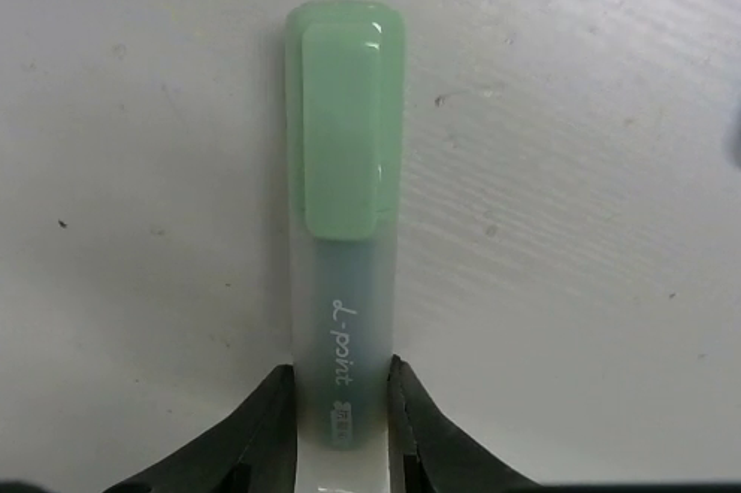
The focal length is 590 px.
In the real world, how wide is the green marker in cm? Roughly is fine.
~2 centimetres
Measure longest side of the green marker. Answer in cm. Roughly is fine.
~10 centimetres
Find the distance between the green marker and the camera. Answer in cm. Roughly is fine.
~11 centimetres
